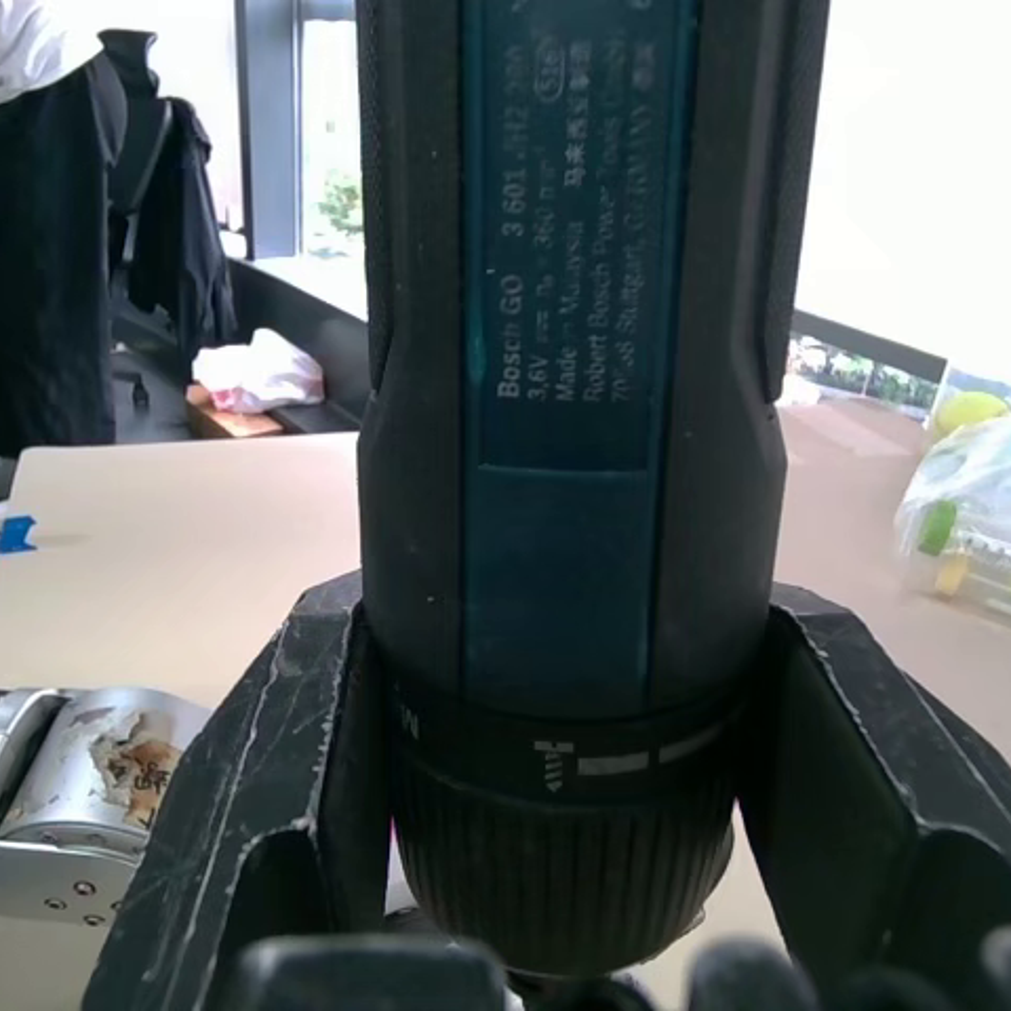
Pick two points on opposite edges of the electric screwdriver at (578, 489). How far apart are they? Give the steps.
Real size ≈ 3.5 cm
Opposite edges: (361, 489), (782, 489)
Apparent size = 782 − 361 = 421 px
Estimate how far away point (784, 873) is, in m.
0.075
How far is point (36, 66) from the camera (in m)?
1.196
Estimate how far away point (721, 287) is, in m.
0.060
